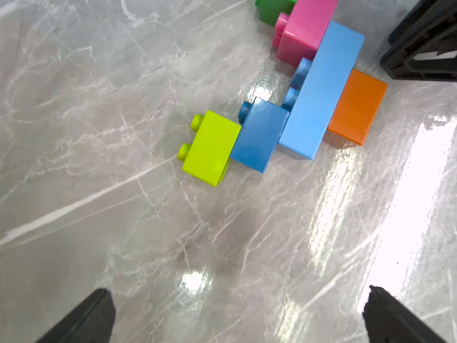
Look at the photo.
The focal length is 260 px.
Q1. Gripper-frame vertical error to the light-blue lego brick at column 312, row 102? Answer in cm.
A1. up by 5.0 cm

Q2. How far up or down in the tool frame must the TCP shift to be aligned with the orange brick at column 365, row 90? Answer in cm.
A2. up by 5.5 cm

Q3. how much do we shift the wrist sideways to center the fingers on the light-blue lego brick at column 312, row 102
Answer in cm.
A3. right by 3.6 cm

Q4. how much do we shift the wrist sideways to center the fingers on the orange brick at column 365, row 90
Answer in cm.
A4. right by 6.2 cm

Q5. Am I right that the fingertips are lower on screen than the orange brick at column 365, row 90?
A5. yes

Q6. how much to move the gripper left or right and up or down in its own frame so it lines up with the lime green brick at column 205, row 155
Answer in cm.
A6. left by 1.8 cm; up by 2.7 cm

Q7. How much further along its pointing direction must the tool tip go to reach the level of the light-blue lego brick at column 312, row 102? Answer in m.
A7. 0.066 m

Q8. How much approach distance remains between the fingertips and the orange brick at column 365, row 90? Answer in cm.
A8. 6.8 cm

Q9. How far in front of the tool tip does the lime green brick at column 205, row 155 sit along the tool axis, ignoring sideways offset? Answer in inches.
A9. 2.2 in

